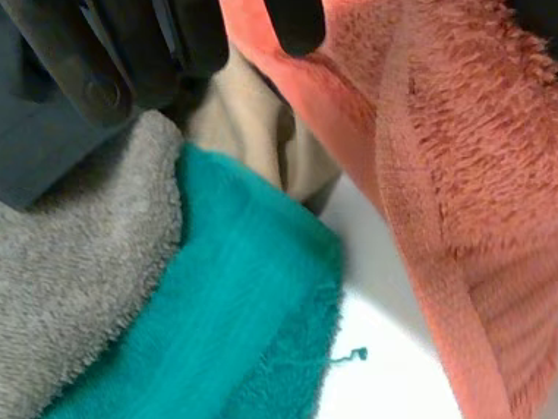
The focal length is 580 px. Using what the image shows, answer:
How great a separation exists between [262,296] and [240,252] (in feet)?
0.070

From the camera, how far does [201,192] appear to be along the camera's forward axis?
0.893ft

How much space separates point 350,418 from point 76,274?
5.29 inches

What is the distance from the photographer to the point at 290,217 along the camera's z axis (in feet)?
0.748

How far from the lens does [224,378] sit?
0.723 ft

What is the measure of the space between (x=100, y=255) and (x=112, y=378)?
0.053 meters

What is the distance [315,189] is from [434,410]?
98mm

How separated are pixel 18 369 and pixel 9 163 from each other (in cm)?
9.1

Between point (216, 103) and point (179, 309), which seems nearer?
point (179, 309)

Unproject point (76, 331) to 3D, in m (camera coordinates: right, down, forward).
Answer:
(-0.086, 0.052, 0.245)

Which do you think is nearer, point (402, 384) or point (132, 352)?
point (402, 384)

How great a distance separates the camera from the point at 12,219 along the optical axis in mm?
270

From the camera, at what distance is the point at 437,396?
18.2cm

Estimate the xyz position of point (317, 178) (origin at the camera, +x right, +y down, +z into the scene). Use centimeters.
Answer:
(1.6, -1.3, 24.1)

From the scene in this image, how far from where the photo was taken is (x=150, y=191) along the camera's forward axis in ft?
0.881

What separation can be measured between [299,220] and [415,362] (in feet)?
0.224

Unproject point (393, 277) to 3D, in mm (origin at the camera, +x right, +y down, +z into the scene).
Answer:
(40, 24, 206)

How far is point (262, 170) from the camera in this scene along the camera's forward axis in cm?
24.6

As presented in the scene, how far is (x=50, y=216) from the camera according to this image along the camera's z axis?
270 mm

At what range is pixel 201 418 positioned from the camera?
21.9 cm
